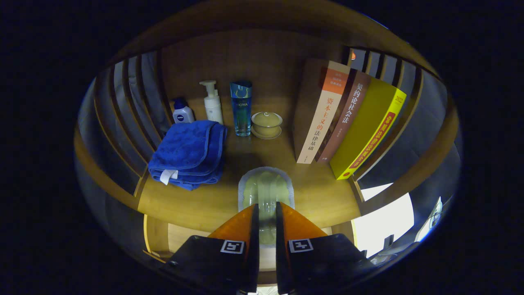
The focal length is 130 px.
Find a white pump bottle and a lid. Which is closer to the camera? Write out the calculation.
White pump bottle: pixel (211, 100), depth ≈ 31.1 cm
Lid: pixel (266, 119), depth ≈ 34.3 cm
Compare the depths: 31.1 < 34.3
Closer: white pump bottle
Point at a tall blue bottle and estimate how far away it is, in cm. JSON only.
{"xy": [240, 87], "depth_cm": 26.4}
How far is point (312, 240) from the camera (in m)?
0.060
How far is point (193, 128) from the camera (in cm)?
28.1
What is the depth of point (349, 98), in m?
0.187
